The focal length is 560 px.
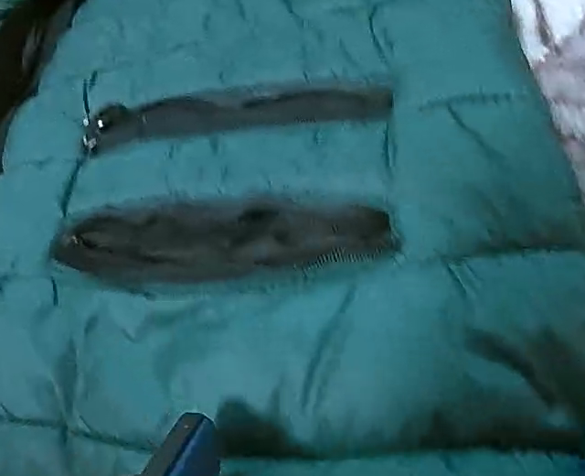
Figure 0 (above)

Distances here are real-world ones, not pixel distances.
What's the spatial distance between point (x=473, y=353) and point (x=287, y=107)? 9.2 cm
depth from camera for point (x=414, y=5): 17.2 cm
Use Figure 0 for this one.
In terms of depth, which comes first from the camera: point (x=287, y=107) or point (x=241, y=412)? point (x=241, y=412)
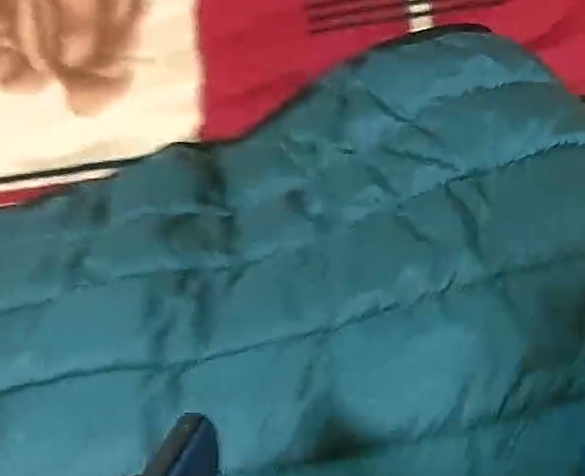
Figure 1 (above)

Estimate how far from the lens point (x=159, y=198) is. 25.8 cm
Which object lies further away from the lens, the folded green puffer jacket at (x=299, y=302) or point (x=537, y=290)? the folded green puffer jacket at (x=299, y=302)
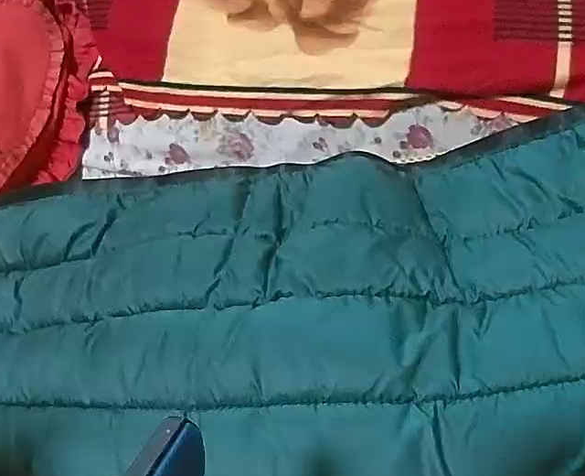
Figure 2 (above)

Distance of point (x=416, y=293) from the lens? 19.9 cm
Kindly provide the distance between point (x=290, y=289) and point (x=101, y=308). 9.0 cm
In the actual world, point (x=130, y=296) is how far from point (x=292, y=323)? 8.2 cm
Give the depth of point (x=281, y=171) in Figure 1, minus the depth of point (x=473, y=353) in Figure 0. 13.3 cm
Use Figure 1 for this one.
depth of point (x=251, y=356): 17.6 cm
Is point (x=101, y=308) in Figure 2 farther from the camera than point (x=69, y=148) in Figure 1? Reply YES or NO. NO
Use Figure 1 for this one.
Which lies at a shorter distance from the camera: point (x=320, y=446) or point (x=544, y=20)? point (x=320, y=446)
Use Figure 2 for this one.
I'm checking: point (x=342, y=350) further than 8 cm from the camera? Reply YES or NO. YES
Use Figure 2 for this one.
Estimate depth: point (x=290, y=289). 21.0 cm
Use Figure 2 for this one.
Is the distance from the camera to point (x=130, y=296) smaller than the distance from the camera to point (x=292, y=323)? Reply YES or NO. NO
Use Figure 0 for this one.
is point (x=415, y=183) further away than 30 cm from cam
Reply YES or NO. NO
